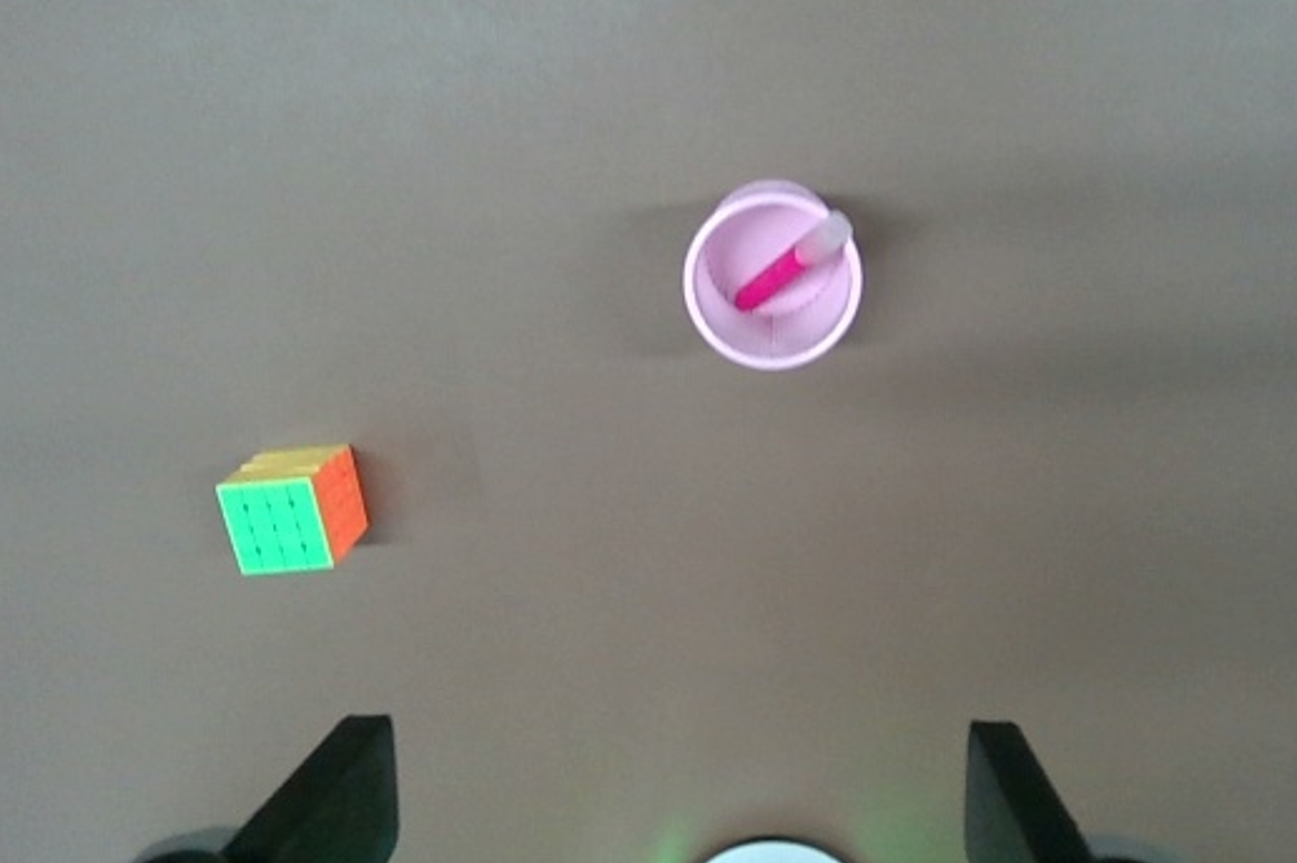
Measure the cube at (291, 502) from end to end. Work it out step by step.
True size ≈ 8.1 cm
Opposite edges: (281, 449), (305, 570)
Size in pixels = √((305 − 281)² + (570 − 449)²) = 123 px
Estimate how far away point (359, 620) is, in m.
0.67
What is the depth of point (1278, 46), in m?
0.54
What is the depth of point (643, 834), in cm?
72.6
